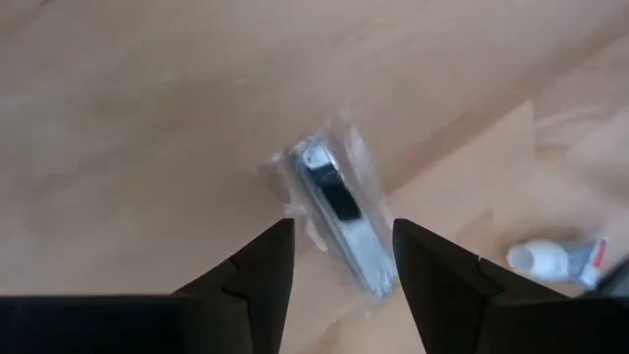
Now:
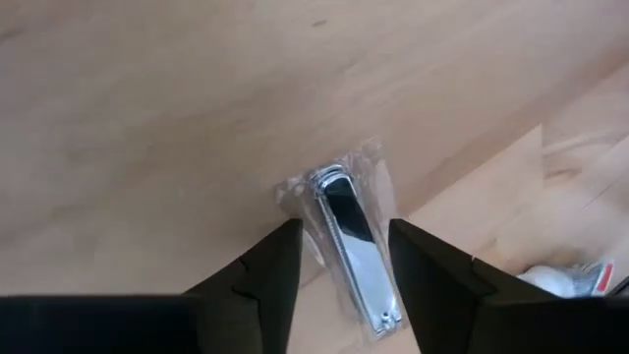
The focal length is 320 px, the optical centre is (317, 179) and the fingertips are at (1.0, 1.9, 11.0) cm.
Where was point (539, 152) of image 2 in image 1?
[531, 126]
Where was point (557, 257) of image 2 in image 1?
[553, 231]
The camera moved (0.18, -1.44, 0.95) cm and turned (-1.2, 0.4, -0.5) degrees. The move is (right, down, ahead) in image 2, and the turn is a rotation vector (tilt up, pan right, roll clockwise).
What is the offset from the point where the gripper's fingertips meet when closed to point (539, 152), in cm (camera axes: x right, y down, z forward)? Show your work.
Match in image 1: (531, 126)
Lens distortion: small
With the camera's turn undone = (531, 126) rotated by (1.2, -0.4, 0.5) degrees = (529, 121)
Disparity in y = 121 - 152 = -31 px
Pixels from centre = 121 - 179 = -58 px
Depth = (focal length * move down - pixels from centre * move ahead) / disparity = (320 * (-1.44) - (-58) * 0.95) / (-31) = (-460.8 - (-55.1)) / (-31) = -405.7 / (-31) = 13.1 cm
Right of the camera = (x - centre x) * depth / focal length = (539 - 317) * 13.1 / 320 = 9.1 cm
Down from the camera = (y - centre y) * depth / focal length = (152 - 179) * 13.1 / 320 = -1.1 cm
Offset = (right, down, depth) - fingertips = (9.1, -1.1, 13.1) - (1.0, 1.9, 11.0) = (8.1, -3.0, 2.1) cm
Between the fingers? no
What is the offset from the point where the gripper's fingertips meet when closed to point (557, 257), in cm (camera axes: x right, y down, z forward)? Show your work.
Match in image 1: (553, 231)
Lens distortion: small
With the camera's turn undone = (553, 231) rotated by (1.2, -0.4, 0.5) degrees = (548, 226)
Disparity in y = 226 - 257 = -31 px
Pixels from centre = 226 - 179 = 47 px
Depth = (focal length * move down - pixels from centre * move ahead) / disparity = (320 * (-1.44) - 47 * 0.95) / (-31) = (-460.8 - 44.65) / (-31) = -505.45 / (-31) = 16.3 cm
Right of the camera ≈ 12.4 cm
Down from the camera ≈ 4.0 cm
Offset = (right, down, depth) - fingertips = (12.4, 4.0, 16.3) - (1.0, 1.9, 11.0) = (11.4, 2.1, 5.3) cm
Between the fingers? no
